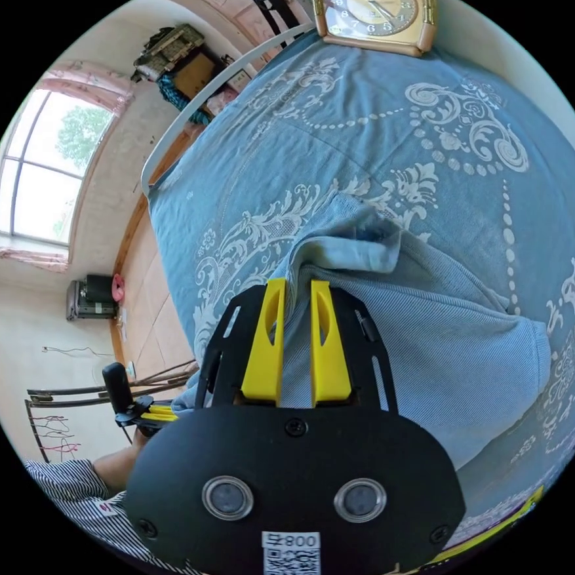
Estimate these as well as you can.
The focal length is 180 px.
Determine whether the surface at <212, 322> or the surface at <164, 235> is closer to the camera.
the surface at <212, 322>
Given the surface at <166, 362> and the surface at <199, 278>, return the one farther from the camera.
the surface at <166, 362>
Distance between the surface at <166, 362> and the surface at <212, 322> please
approximately 194.7 cm
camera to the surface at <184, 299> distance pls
approximately 41.9 cm
